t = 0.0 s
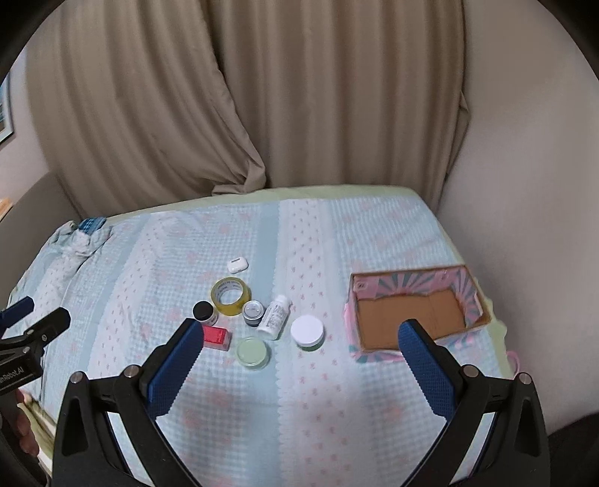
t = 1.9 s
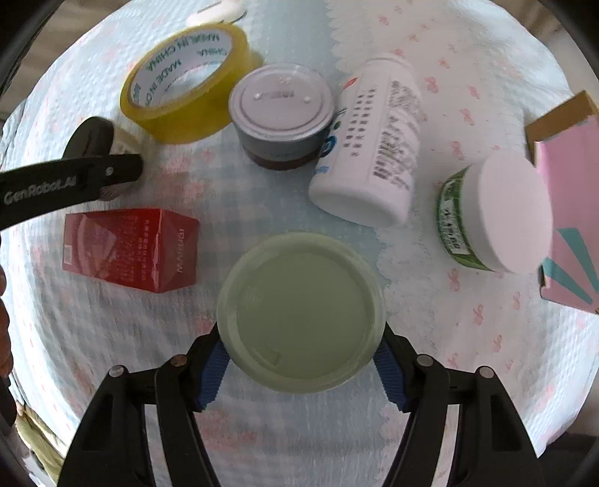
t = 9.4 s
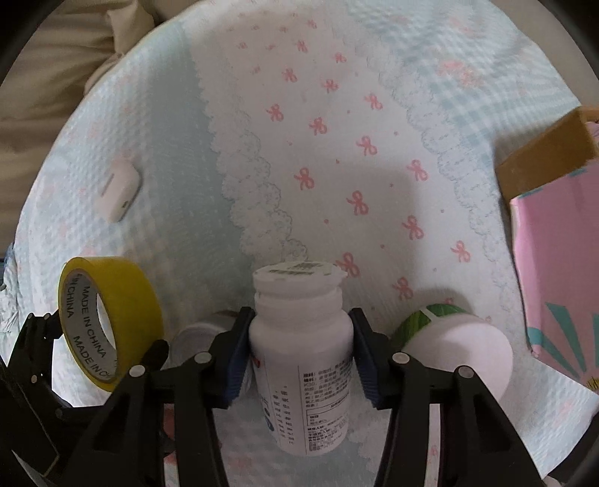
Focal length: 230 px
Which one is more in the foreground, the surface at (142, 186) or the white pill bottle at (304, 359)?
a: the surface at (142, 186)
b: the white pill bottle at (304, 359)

b

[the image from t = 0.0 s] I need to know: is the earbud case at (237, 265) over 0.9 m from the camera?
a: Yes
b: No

b

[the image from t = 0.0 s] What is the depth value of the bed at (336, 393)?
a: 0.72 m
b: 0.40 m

b

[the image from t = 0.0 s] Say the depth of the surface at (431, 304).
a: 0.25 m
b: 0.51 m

b

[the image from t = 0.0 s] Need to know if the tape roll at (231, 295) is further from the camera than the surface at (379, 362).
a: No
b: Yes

b

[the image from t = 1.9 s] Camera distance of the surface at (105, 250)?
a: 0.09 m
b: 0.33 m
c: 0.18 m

a

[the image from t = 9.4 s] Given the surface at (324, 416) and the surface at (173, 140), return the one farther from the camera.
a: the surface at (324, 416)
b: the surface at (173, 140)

b

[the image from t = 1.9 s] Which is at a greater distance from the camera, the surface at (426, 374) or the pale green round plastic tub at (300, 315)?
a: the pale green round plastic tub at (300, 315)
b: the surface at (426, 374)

a

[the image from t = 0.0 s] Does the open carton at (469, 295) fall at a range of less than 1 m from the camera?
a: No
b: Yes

b

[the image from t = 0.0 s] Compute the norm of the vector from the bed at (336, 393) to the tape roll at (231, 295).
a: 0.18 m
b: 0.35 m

b

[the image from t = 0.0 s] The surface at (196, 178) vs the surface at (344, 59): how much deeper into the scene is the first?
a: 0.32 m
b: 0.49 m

a

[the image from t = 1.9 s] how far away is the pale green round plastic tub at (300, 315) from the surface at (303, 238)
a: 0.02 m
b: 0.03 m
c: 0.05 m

b

